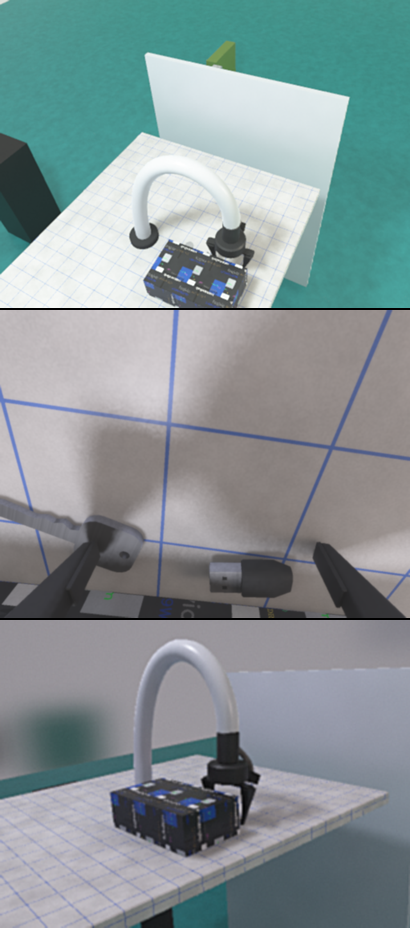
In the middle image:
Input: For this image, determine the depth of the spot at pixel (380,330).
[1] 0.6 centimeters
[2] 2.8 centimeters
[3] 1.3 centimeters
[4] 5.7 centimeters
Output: [4]
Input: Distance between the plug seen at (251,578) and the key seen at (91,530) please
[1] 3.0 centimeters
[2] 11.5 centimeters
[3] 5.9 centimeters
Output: [3]
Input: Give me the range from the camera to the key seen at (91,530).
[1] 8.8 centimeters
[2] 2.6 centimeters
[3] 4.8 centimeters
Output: [1]
